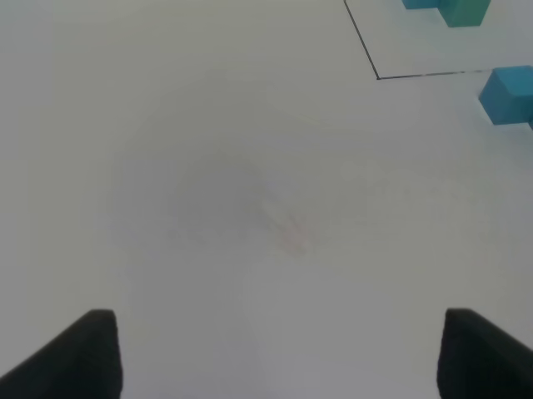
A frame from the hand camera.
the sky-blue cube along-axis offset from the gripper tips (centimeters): 38.6
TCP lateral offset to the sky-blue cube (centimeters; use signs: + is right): 22.6
